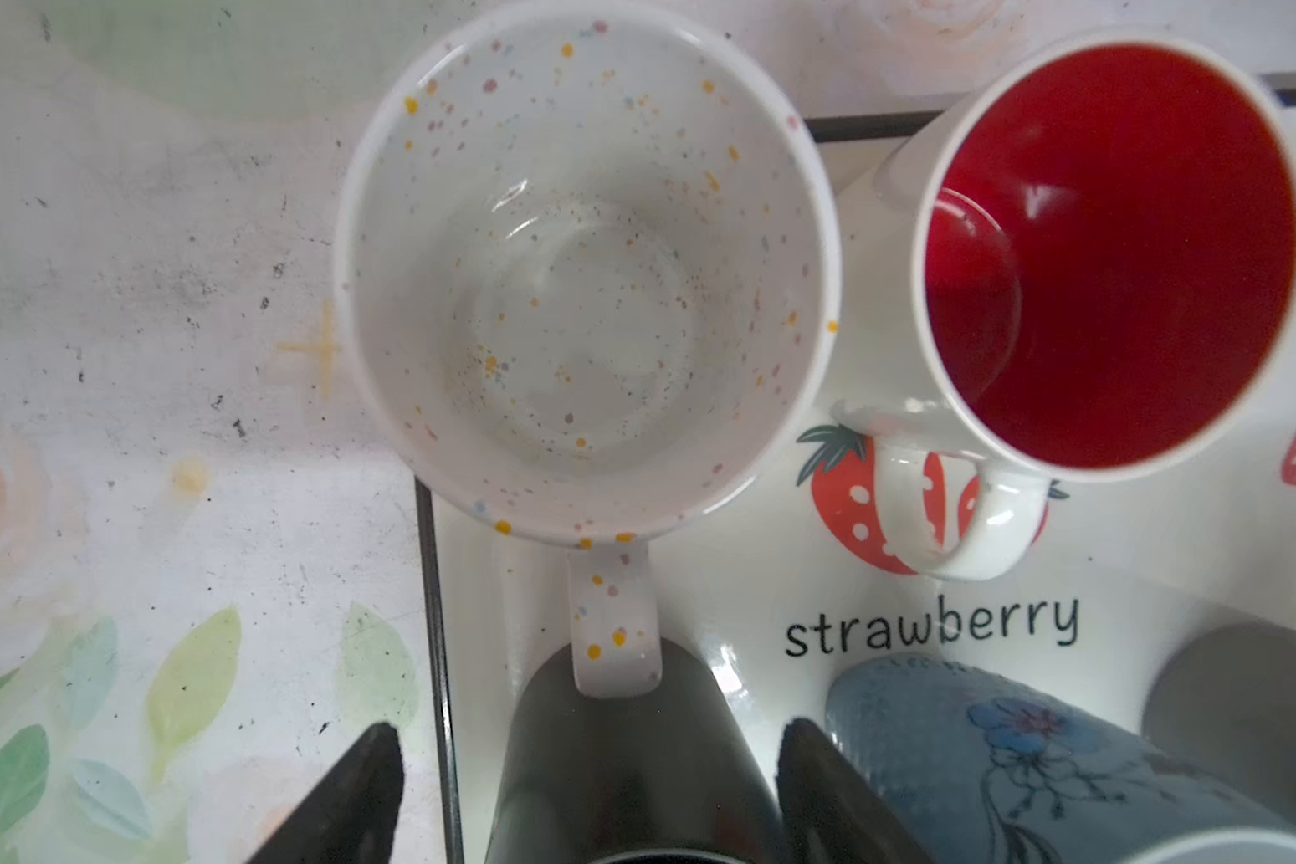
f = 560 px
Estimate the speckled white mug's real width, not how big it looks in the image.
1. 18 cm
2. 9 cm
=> 2
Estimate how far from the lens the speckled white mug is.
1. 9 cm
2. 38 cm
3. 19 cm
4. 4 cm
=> 3
